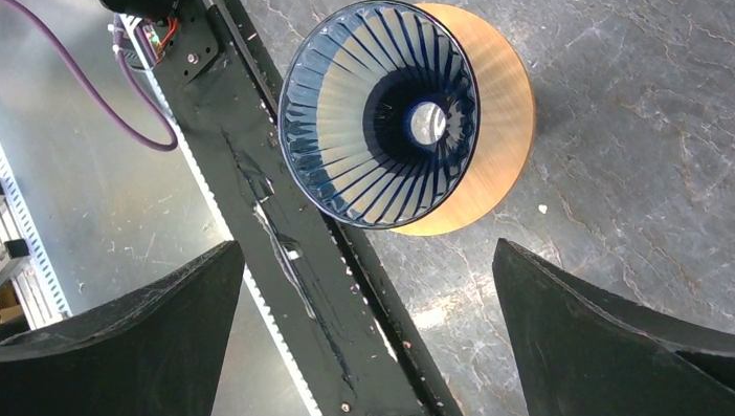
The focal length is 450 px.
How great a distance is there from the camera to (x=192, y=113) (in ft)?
1.651

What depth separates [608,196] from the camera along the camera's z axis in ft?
1.073

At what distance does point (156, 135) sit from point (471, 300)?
40.7 centimetres

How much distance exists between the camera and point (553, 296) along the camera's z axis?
0.102 meters

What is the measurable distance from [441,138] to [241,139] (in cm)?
29.2

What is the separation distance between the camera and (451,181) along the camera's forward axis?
0.182 meters

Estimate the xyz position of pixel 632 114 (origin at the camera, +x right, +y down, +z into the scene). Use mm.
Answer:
(188, -66, 313)

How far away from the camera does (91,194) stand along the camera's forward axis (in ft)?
1.996

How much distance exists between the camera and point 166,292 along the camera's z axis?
0.099 m

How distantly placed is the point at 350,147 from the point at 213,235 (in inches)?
12.72

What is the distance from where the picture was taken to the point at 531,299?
116 mm

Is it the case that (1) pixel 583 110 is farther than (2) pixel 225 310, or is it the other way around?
(1) pixel 583 110

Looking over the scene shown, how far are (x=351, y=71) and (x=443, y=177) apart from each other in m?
0.074

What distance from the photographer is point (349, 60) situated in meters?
0.217

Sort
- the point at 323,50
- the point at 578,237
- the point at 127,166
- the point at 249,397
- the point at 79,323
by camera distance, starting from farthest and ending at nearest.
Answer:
the point at 127,166 > the point at 249,397 > the point at 578,237 > the point at 323,50 > the point at 79,323

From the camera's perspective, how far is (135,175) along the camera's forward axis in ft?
1.844

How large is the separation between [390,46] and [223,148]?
32.5 centimetres

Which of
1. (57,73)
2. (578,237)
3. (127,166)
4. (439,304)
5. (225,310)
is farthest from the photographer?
(57,73)

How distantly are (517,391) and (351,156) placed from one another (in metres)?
0.264

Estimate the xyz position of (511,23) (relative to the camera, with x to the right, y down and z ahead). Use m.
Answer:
(0.111, -0.142, 0.342)

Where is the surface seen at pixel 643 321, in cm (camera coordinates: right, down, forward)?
(5.0, 2.1, 8.1)

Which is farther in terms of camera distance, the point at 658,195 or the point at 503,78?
the point at 658,195

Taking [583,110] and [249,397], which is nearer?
[583,110]
